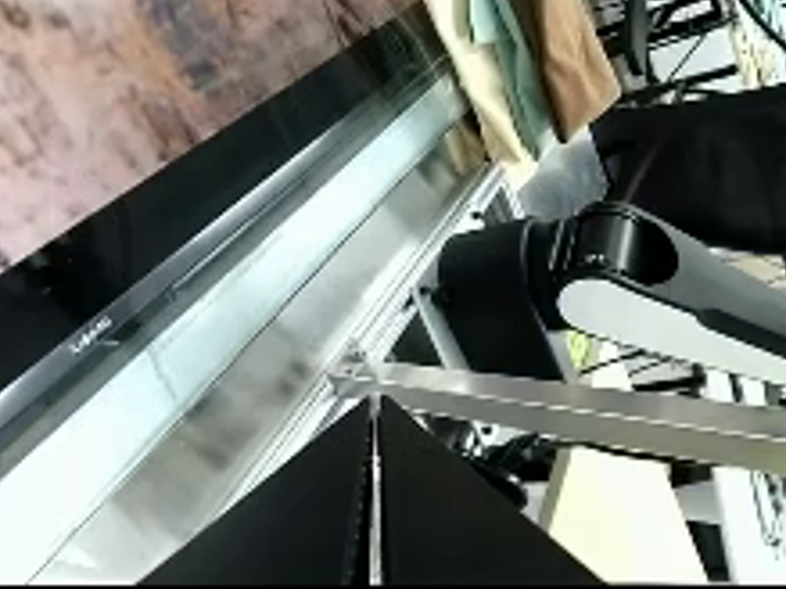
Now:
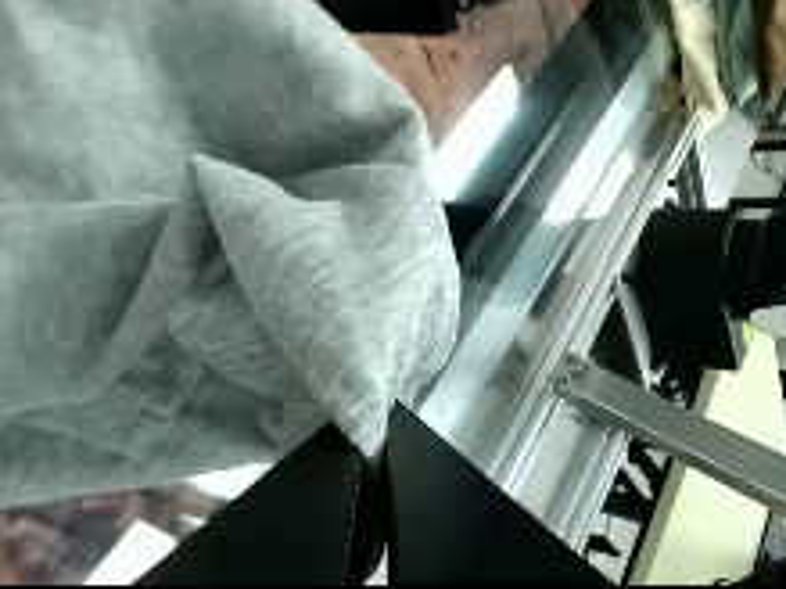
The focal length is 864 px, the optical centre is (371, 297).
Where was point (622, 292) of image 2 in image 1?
[423, 310]
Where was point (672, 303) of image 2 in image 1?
[482, 321]
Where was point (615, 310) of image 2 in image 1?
[416, 326]
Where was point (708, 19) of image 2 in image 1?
[493, 69]
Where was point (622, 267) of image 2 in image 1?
[419, 282]
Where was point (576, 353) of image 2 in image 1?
[360, 354]
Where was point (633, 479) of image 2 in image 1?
hidden
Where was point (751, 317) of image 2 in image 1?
[565, 320]
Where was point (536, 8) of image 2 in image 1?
[277, 0]
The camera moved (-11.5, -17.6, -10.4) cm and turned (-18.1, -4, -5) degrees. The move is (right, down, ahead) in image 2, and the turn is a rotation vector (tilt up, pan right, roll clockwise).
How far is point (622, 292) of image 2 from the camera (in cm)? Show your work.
Same point in image 1: (423, 310)
Lens distortion: small
Without the rotation = (423, 310) rotated by (18.1, 4, 5) degrees = (499, 36)
Disparity in y = 36 - 292 = -256 px
Pixels from centre = 36 - 297 = -261 px
Depth = (focal length · move down - pixels from centre · move ahead) / disparity = (864 · (-17.6) - (-261) · (-10.4)) / (-256) = (-15206.4 - 2714.4) / (-256) = -17920.8 / (-256) = 70.0 cm
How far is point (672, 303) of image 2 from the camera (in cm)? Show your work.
Same point in image 1: (482, 321)
Lens distortion: small
Without the rotation = (482, 321) rotated by (18.1, 4, 5) degrees = (560, 53)
Disparity in y = 53 - 303 = -250 px
Pixels from centre = 53 - 297 = -244 px
Depth = (focal length · move down - pixels from centre · move ahead) / disparity = (864 · (-17.6) - (-244) · (-10.4)) / (-250) = (-15206.4 - 2537.6) / (-250) = -17744 / (-250) = 71.0 cm
